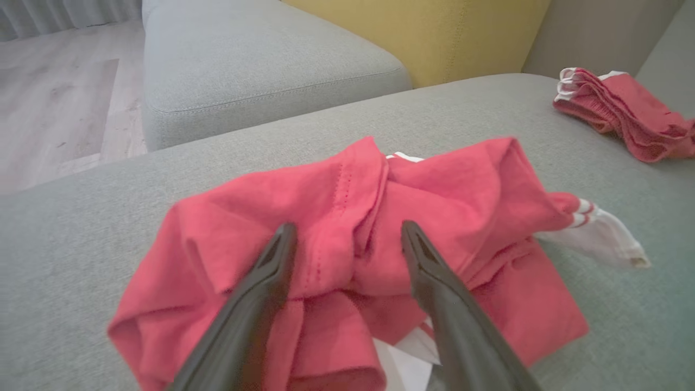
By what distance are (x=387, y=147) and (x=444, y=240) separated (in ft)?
0.57

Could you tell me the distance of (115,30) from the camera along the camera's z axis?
219.5 cm

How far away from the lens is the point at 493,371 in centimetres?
5.3

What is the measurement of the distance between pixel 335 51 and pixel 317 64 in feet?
0.26

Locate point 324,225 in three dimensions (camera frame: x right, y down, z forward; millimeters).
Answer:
(-9, 7, 103)

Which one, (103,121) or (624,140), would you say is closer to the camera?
(624,140)

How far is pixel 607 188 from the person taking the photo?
0.760ft

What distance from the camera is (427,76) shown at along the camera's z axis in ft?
2.05

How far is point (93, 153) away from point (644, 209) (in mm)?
1358

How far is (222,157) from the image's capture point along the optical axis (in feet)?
0.84

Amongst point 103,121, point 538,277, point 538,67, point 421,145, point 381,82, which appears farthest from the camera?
point 103,121

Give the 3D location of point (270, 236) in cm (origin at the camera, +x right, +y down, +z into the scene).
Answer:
(-2.8, 1.1, 9.7)

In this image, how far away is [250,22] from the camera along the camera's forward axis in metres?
0.71

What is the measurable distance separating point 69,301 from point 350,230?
181 millimetres

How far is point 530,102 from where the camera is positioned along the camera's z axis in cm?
36.0

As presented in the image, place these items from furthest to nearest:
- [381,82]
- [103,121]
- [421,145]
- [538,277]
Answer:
1. [103,121]
2. [381,82]
3. [421,145]
4. [538,277]

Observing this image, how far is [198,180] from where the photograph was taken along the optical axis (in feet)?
0.76

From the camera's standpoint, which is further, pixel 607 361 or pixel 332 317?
pixel 607 361

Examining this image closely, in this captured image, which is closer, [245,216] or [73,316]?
[245,216]

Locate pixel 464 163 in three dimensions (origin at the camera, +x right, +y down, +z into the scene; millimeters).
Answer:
(47, -18, 107)

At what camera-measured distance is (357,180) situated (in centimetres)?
10.9

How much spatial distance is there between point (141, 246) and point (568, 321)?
0.25 m
